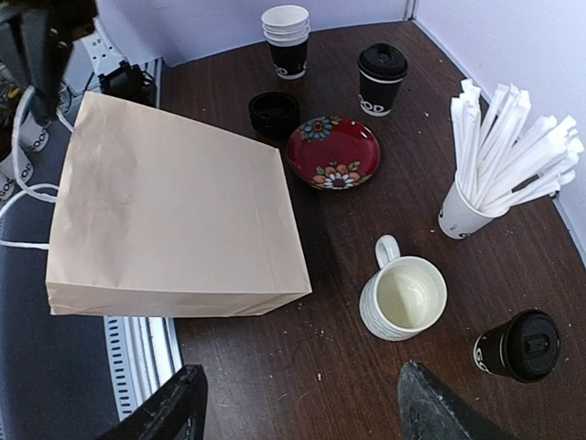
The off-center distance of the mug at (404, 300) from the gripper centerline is 14.5 cm right.
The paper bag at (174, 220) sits 21.9 cm from the gripper's fingertips.
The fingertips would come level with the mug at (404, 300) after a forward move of 26.3 cm.
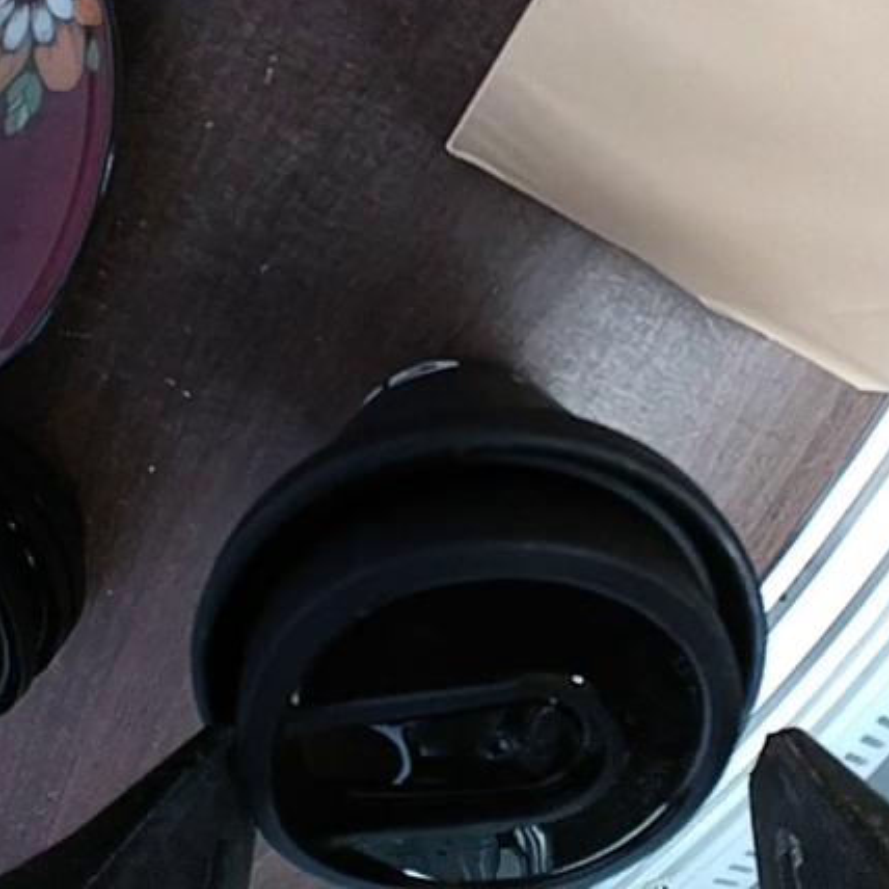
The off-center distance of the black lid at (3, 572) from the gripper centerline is 12.7 cm left.
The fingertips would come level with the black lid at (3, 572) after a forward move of 5.0 cm.
